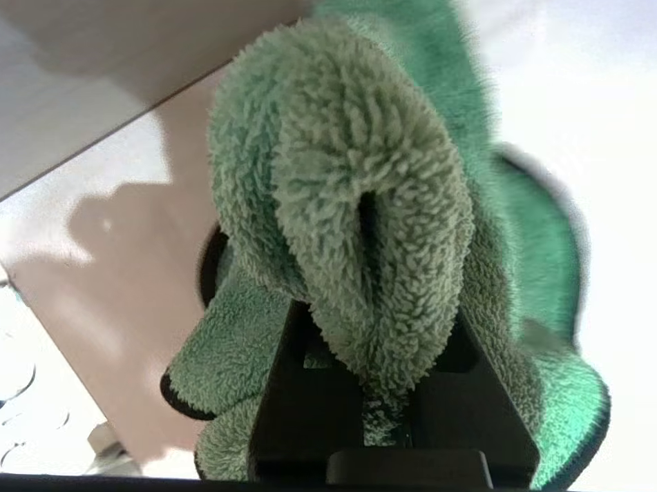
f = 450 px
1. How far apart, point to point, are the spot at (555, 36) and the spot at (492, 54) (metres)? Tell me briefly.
The estimated distance from the spot at (492, 54) to the spot at (555, 36) is 0.025 metres.
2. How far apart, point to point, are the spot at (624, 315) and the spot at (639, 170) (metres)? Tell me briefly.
The estimated distance from the spot at (639, 170) to the spot at (624, 315) is 0.060 metres.
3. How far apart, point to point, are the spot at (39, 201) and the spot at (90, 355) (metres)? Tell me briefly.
The estimated distance from the spot at (90, 355) to the spot at (39, 201) is 0.066 metres.
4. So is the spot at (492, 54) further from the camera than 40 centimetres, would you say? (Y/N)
N
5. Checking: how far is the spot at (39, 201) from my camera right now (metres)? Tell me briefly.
The spot at (39, 201) appears at a camera distance of 0.176 metres.
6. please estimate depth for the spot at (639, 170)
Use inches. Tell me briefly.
The spot at (639, 170) lies at roughly 7.0 inches from the camera.
